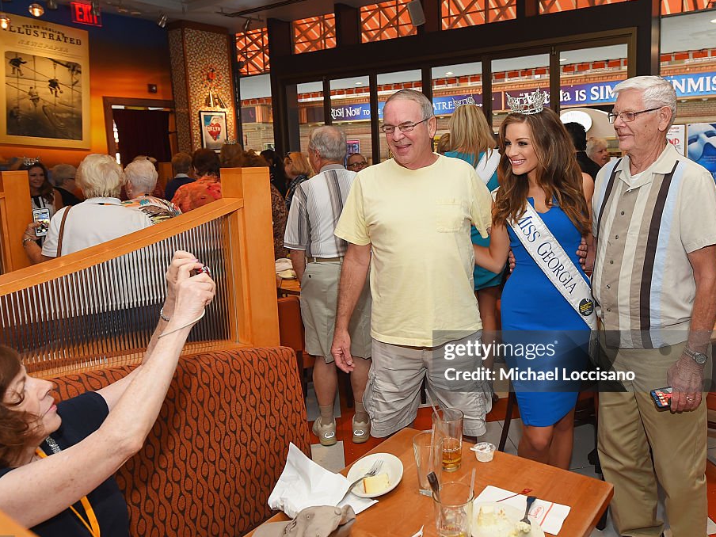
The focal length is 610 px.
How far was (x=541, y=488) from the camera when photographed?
160 cm

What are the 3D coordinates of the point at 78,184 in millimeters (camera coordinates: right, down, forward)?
(-1393, -420, 3023)

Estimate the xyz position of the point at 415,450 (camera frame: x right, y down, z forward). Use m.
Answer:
(0.15, 0.46, 1.56)

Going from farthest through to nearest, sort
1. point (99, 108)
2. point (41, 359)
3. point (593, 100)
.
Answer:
point (99, 108) → point (593, 100) → point (41, 359)

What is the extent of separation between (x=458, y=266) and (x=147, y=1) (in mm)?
8885

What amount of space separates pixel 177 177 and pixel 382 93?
169 inches

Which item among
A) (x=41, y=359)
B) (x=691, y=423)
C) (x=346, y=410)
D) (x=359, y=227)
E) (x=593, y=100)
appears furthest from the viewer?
(x=593, y=100)

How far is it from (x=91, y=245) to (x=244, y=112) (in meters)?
9.06

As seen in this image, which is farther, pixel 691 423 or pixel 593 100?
pixel 593 100

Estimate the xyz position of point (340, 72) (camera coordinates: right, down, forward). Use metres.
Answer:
(-0.27, -2.96, 9.20)

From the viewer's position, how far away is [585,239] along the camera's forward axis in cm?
232

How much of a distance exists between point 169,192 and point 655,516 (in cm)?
469

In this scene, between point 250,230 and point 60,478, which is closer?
point 60,478

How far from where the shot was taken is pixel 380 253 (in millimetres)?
2366

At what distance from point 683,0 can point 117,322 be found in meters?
7.48

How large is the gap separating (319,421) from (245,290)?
1.66m

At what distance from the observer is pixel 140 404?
1.22 metres

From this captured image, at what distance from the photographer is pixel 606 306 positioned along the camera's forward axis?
83.3 inches

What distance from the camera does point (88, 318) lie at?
1.74 metres

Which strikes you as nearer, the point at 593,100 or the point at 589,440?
the point at 589,440

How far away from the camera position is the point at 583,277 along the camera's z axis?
2257 millimetres

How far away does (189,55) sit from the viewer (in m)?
10.5

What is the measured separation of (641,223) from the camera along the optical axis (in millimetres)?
1954
